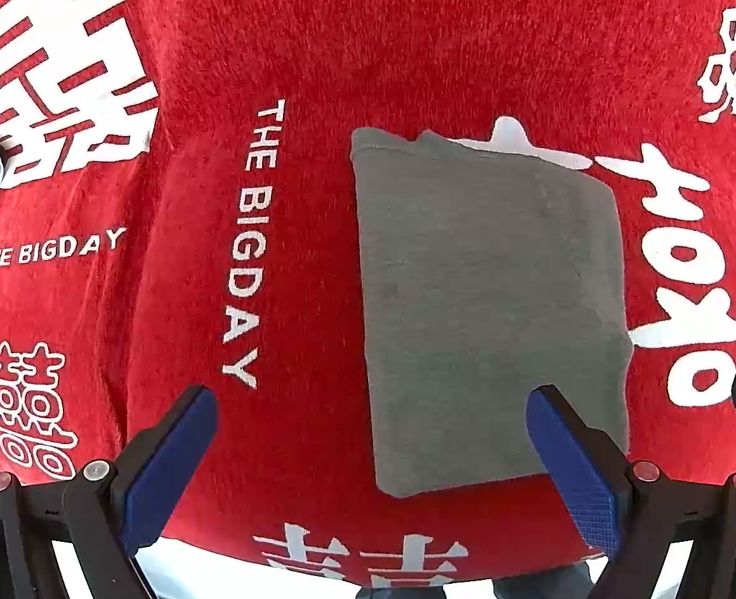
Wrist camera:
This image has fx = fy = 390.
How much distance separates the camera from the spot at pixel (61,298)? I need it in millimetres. 365
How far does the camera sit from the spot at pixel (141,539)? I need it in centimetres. 6.6
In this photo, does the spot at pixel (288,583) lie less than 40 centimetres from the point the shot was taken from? no
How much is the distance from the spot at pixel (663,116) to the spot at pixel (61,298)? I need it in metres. 0.772
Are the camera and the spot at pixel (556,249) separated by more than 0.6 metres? no
